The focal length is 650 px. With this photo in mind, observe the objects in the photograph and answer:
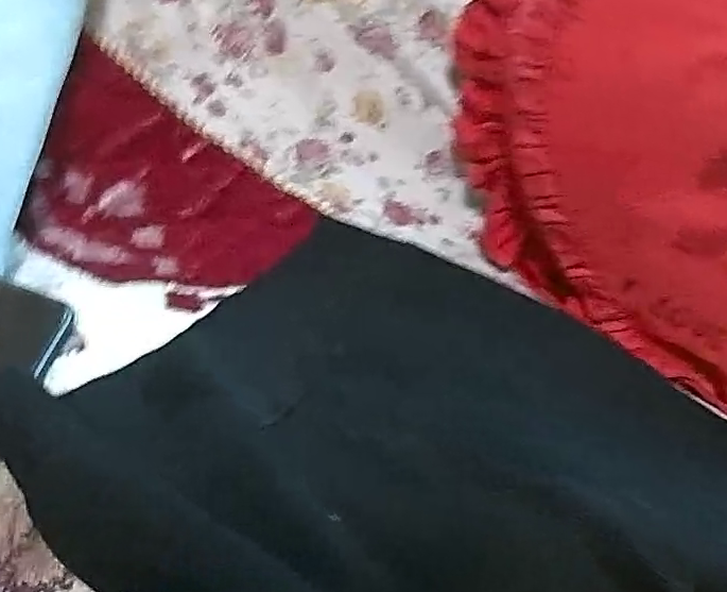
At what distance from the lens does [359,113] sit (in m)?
0.49

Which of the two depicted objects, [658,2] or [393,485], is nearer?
[393,485]

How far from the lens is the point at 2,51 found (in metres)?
0.29

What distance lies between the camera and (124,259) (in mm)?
310

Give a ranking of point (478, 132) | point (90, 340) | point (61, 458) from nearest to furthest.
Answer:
point (61, 458), point (90, 340), point (478, 132)

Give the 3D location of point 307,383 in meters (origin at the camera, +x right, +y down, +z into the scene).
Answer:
(-0.022, 0.033, 0.249)

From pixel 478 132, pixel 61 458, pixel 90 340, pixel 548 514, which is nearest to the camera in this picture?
pixel 61 458

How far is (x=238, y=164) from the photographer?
0.38 m

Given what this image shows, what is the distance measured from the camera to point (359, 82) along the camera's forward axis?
482mm

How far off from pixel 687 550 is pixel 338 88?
39.9cm

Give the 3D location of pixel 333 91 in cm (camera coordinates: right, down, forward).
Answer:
(-2.0, -15.8, 48.6)

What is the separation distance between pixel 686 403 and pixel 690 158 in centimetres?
14.5

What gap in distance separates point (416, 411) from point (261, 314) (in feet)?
0.27

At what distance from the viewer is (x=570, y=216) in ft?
1.28

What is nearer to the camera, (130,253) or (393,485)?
(393,485)

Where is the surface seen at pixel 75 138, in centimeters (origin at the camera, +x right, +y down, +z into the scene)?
(-15.6, -9.5, 33.7)

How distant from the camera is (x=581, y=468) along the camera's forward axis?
8.93 inches

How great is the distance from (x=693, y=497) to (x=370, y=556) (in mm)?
138

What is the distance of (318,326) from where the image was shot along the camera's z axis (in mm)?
278

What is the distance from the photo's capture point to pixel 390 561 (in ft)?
0.61

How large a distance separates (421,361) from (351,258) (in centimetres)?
8.0

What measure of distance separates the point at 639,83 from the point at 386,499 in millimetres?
281
